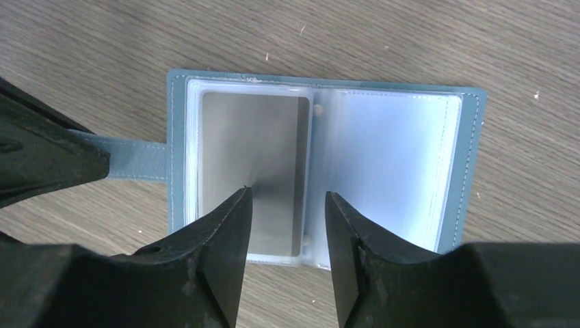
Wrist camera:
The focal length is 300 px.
[request] fingers to the light-blue card holder at (299, 137) how far
[reply] About 32 mm
